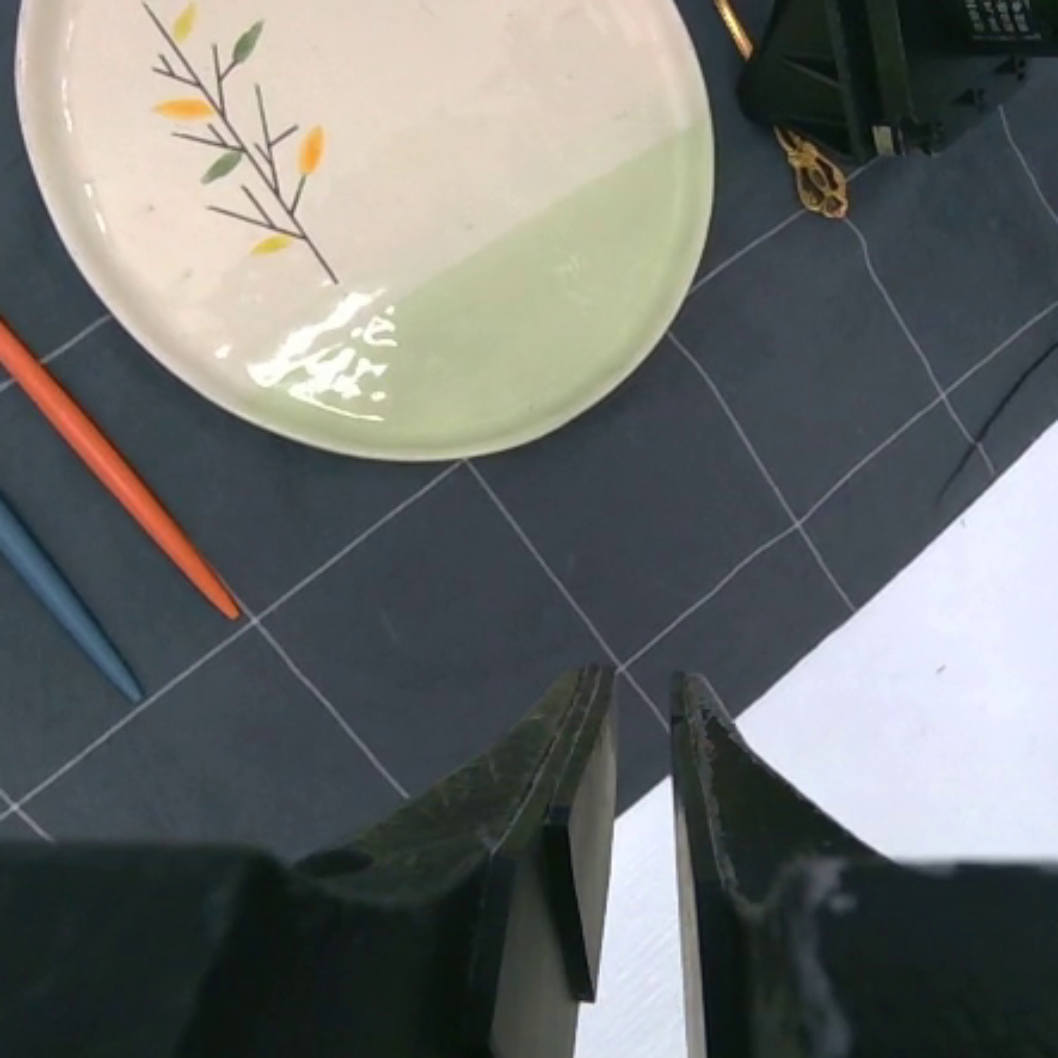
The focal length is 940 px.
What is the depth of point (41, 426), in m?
0.28
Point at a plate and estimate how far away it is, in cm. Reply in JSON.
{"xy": [402, 228], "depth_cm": 30.1}
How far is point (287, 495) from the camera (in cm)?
30.1
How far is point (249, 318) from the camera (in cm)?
28.8
